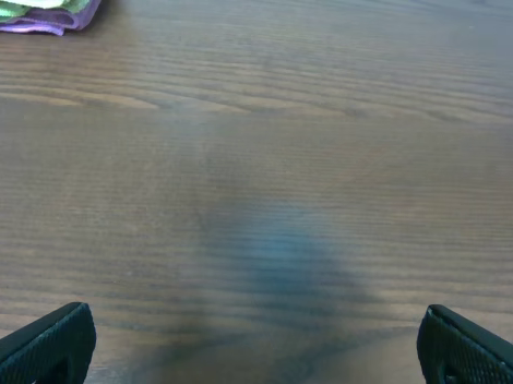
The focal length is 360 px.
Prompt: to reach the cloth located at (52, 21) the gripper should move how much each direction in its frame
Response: Left 7.3 inches, up 3.0 inches, forward 11.4 inches.

